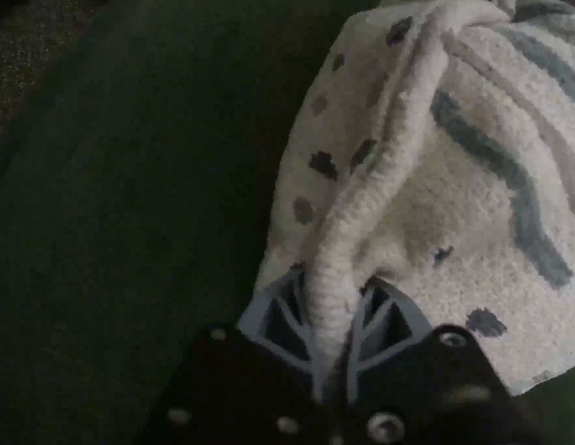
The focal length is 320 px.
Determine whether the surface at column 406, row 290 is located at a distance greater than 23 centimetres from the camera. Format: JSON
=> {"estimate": false}
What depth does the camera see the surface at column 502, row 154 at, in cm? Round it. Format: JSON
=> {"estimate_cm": 8}
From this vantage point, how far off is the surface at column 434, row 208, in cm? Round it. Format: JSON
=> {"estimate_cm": 9}
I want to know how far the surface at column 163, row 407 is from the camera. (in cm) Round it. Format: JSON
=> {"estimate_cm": 6}
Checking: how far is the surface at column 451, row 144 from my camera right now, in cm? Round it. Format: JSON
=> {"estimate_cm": 8}
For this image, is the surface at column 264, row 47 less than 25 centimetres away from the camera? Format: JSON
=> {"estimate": true}
